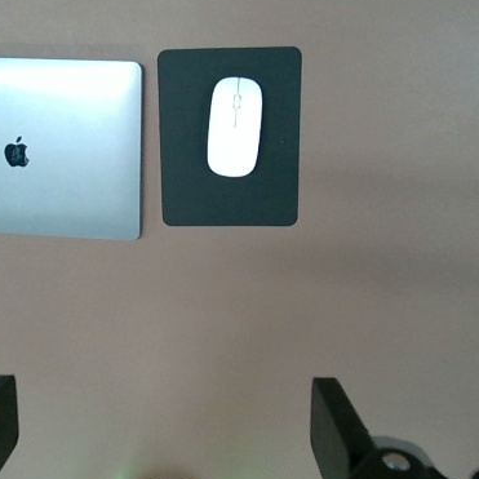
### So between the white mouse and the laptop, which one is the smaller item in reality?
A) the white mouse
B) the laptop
A)

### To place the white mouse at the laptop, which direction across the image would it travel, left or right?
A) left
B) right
A)

